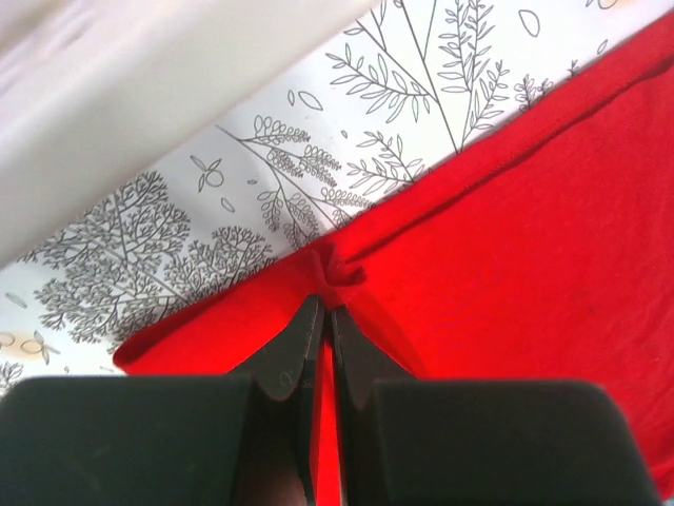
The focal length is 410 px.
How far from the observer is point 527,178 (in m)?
0.17

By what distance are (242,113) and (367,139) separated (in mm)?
43

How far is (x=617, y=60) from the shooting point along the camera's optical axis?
0.15 meters

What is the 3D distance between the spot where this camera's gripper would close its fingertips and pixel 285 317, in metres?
0.03

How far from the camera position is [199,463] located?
0.03 metres

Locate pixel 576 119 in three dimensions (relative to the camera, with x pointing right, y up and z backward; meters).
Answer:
(0.097, 0.053, -0.159)

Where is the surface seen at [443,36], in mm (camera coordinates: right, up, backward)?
(36, 69, -128)

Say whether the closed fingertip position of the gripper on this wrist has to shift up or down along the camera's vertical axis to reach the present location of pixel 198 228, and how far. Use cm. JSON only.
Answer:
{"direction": "up", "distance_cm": 2.8}

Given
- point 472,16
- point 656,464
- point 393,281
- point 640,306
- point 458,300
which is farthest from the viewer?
point 656,464

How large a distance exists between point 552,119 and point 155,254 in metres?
0.15

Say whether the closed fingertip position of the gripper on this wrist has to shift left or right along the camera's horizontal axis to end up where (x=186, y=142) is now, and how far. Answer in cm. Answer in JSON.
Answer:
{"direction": "left", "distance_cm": 4.2}

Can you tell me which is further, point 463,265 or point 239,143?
point 463,265

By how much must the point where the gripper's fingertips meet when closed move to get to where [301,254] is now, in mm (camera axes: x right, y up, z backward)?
(-9, 19, -11)

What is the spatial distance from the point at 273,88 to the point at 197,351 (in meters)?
0.11

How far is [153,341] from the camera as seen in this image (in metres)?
0.16

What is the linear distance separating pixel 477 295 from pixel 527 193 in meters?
0.06

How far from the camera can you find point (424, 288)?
19.2 centimetres

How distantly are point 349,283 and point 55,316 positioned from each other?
0.11 metres

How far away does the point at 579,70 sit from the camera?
5.81 inches

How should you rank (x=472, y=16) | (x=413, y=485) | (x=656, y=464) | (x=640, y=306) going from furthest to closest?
(x=656, y=464)
(x=640, y=306)
(x=472, y=16)
(x=413, y=485)

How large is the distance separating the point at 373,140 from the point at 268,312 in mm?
77

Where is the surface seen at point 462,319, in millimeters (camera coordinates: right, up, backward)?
(69, -32, -212)

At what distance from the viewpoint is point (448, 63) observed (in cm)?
13.3

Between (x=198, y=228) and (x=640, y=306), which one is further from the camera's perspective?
(x=640, y=306)

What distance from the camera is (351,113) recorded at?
0.441 feet

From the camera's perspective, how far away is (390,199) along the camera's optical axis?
15.7 centimetres
